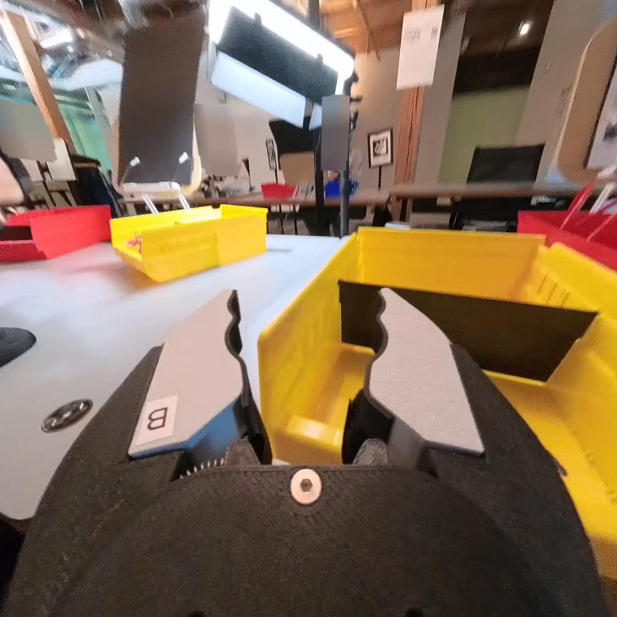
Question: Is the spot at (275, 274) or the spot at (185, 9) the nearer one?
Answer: The spot at (275, 274)

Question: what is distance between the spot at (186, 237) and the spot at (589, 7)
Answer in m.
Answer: 5.56 m

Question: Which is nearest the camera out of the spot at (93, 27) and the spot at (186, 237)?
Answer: The spot at (186, 237)

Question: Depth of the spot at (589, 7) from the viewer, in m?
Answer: 3.06 m

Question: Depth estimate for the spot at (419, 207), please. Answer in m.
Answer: 1.69 m

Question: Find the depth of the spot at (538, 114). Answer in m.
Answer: 4.00 m

